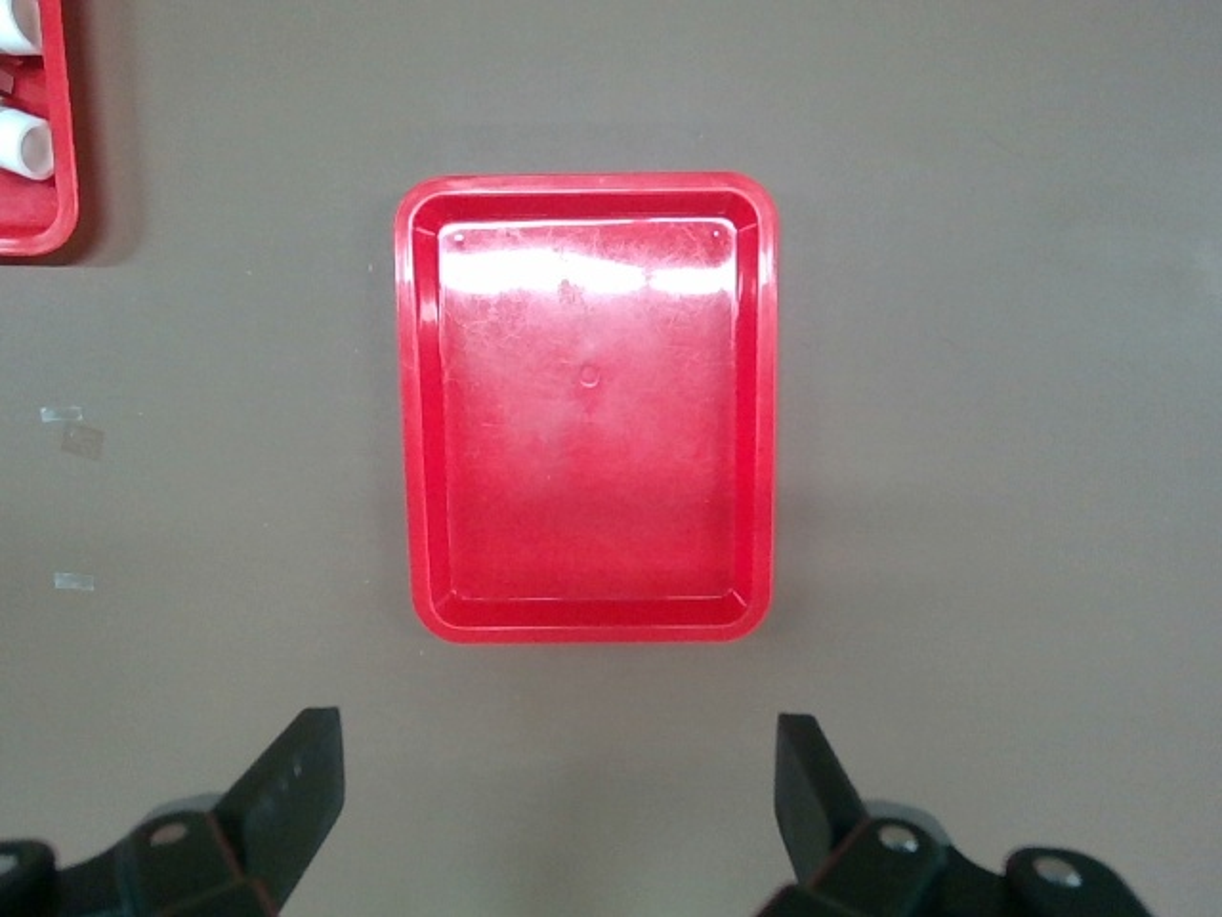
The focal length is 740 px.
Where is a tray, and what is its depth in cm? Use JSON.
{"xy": [587, 316], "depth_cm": 54.3}
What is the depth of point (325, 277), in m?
0.542
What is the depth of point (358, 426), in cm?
55.7
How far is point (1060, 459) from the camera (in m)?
0.556
